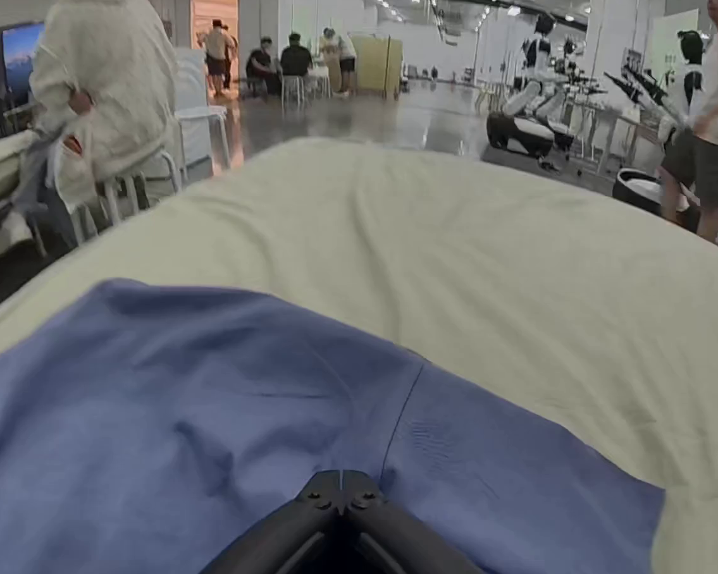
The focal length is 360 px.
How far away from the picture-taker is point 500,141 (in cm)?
341.3

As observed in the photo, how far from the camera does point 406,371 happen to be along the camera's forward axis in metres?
0.20

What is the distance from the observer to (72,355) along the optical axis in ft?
0.65

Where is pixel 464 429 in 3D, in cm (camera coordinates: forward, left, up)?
(17.5, -5.7, -7.4)

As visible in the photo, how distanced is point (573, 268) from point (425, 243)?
0.20 metres

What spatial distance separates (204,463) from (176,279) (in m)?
0.23

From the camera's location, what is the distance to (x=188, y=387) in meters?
0.20

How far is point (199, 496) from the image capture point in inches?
5.91

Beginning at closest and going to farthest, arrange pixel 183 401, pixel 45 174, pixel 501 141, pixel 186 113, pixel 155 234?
pixel 183 401 → pixel 155 234 → pixel 45 174 → pixel 186 113 → pixel 501 141

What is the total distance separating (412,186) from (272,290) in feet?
1.28

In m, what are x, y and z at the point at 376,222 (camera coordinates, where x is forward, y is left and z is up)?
(0.474, -0.024, 0.087)

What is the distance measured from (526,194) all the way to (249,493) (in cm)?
71.2

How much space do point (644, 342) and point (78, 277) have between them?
0.63 meters

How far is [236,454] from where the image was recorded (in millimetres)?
163

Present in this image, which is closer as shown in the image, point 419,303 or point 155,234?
point 419,303

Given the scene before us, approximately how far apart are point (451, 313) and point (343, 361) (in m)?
0.15

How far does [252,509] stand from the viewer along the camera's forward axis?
13.9 centimetres

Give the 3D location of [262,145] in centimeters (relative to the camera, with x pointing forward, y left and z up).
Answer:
(313.6, 88.2, 134.4)

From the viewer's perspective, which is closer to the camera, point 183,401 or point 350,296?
point 183,401

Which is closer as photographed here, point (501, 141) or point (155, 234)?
point (155, 234)

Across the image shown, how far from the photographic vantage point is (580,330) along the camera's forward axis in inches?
12.23

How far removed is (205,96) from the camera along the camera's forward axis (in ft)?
7.14

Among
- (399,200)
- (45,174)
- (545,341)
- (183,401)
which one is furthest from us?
(45,174)
